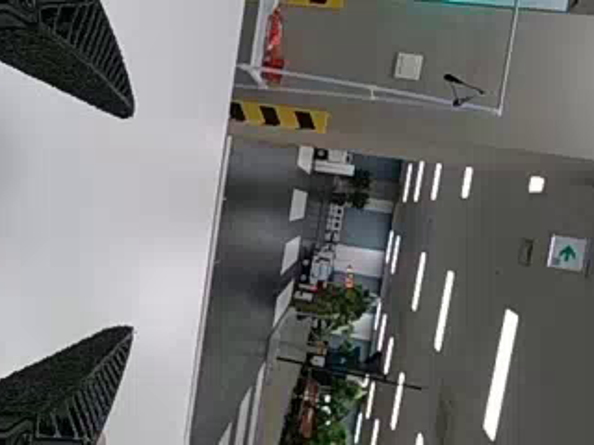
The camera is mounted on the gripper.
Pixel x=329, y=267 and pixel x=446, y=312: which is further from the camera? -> Pixel x=329, y=267
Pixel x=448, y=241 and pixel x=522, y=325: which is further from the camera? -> Pixel x=448, y=241
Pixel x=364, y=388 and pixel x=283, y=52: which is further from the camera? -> Pixel x=364, y=388
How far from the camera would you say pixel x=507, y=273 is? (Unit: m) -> 4.18 metres
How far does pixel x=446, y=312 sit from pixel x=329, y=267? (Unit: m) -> 3.92 metres
